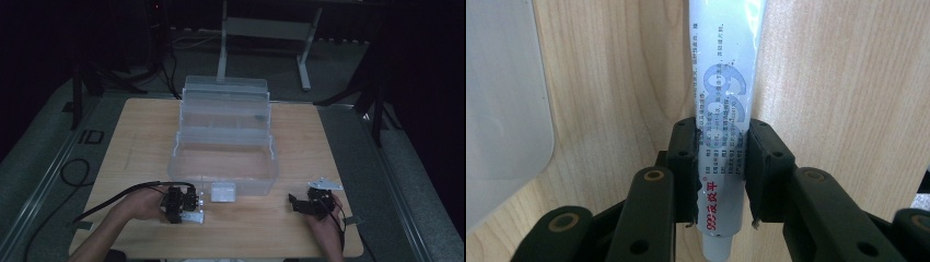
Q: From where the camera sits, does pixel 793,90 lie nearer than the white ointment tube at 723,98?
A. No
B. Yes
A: A
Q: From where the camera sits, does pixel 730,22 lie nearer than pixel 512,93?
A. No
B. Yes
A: B
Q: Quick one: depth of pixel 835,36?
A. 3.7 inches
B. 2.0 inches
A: A
